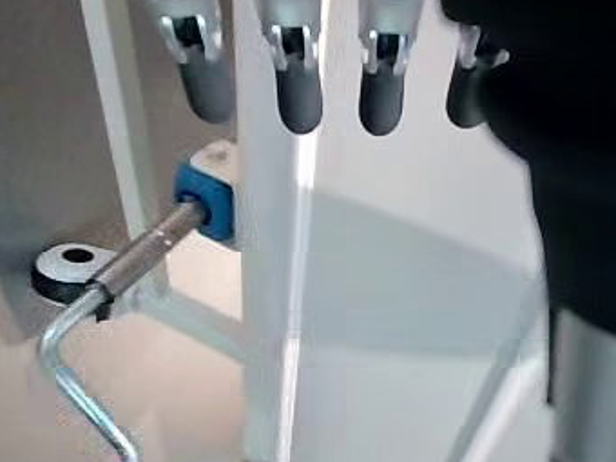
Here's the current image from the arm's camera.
Query: Determine the distance from the spot at (13, 327) to the spot at (343, 441). Answer in centimeters. No need to be exact.
Result: 57 cm
Query: Is it the spot at (343, 441) or the spot at (6, 307) that's closer to the camera?
Result: The spot at (343, 441)
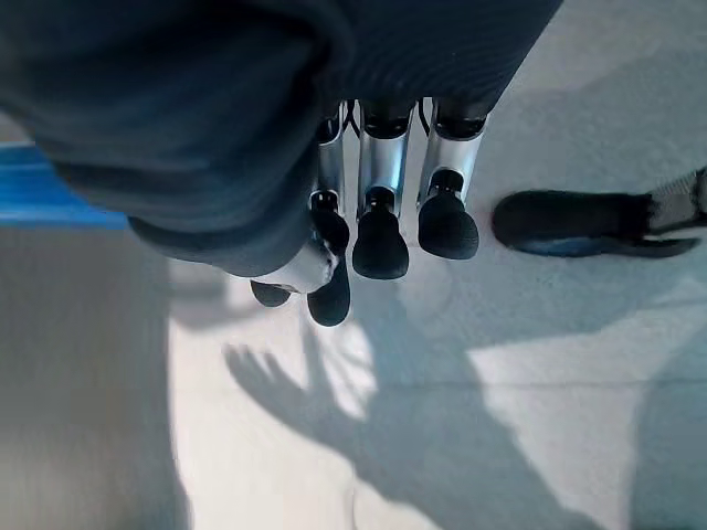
Query: Determine the distance from the spot at (603, 235) to the spot at (646, 317). Answer in centimeters. No need to be exact.
Result: 10 cm
Query: Is it the spot at (231, 41) or the spot at (646, 317) that's closer to the camera?
Result: The spot at (231, 41)
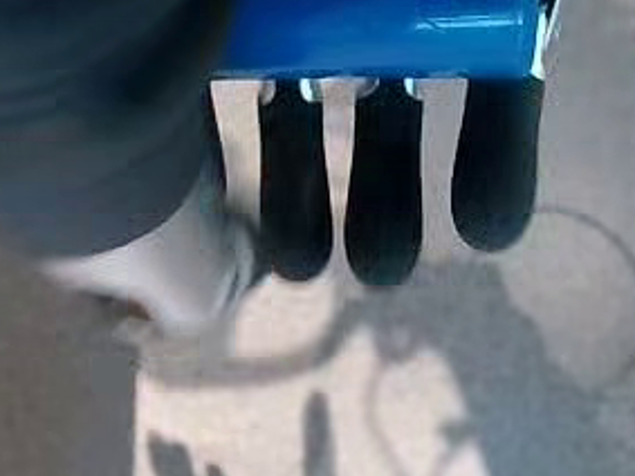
Query: Determine the distance from the spot at (97, 72) to the spot at (474, 198). Answer in centimeters. No need to be exact.
Result: 8 cm
Query: Is it the spot at (10, 140) or the spot at (490, 214) that's closer to the camera?
Result: The spot at (10, 140)
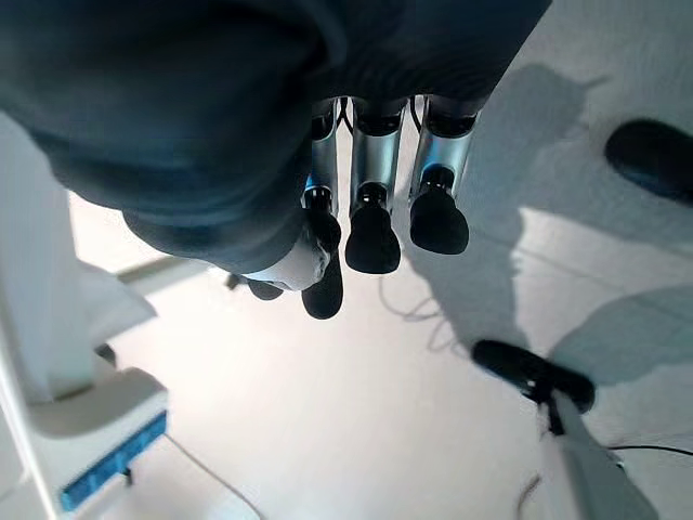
Query: Determine the distance from the spot at (162, 124) to the spot at (449, 159). Answer in centimeters. No need to be exact.
Result: 11 cm
Query: Is it the spot at (491, 366) or the spot at (449, 159) that's closer to the camera?
Result: The spot at (449, 159)
